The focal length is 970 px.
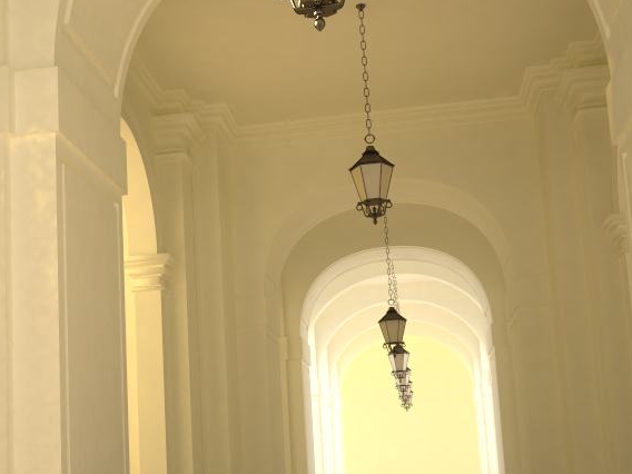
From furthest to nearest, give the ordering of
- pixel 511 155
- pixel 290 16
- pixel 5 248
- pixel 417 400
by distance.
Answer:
pixel 417 400 → pixel 511 155 → pixel 290 16 → pixel 5 248

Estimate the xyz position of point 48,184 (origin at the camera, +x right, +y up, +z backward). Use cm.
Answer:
(-166, 33, -599)

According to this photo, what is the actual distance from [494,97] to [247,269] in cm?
432

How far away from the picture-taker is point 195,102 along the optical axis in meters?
13.7

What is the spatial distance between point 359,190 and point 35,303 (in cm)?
558

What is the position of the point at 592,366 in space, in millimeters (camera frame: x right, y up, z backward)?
(3512, -1671, -12699)

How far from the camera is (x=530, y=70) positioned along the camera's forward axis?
1349cm

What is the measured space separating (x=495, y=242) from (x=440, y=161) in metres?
1.62

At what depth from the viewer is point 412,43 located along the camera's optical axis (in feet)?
41.0

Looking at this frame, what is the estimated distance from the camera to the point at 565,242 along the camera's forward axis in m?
13.1

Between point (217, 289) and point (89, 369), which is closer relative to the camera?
point (89, 369)

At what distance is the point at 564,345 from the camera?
42.6 ft

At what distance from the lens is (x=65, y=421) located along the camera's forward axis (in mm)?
5708

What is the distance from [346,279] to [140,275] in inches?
481

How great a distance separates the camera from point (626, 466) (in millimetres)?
11650

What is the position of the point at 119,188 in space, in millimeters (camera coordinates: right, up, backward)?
(-1474, 363, -7277)

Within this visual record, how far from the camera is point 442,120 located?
14.6 meters

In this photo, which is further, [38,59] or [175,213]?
[175,213]

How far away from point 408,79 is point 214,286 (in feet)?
12.6

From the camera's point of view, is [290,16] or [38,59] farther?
[290,16]

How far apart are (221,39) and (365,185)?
2.73m

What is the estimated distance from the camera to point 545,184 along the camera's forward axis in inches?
544

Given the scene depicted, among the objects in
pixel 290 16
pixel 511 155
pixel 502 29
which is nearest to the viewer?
pixel 290 16
